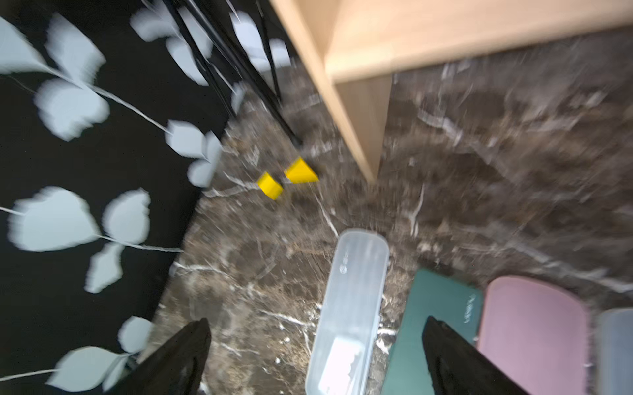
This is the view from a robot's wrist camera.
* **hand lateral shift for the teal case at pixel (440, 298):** right by 14.4 centimeters
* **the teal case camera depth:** 25.3 centimeters
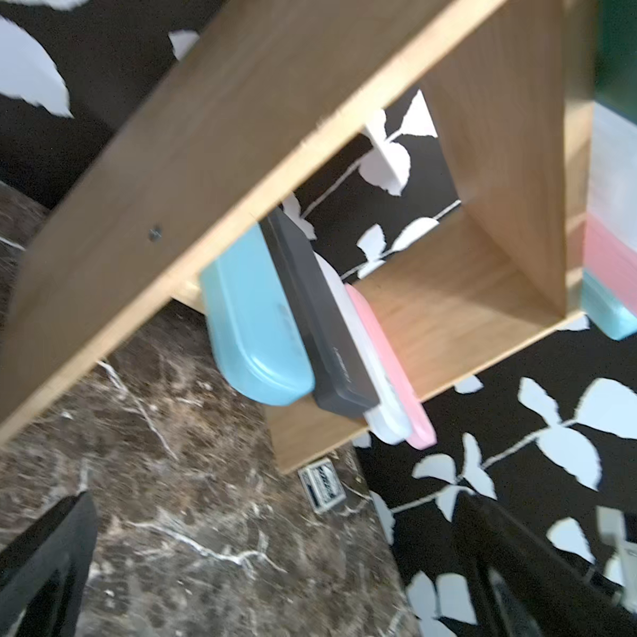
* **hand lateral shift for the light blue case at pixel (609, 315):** right by 30.0 centimeters
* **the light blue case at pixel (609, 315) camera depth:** 32.5 centimeters
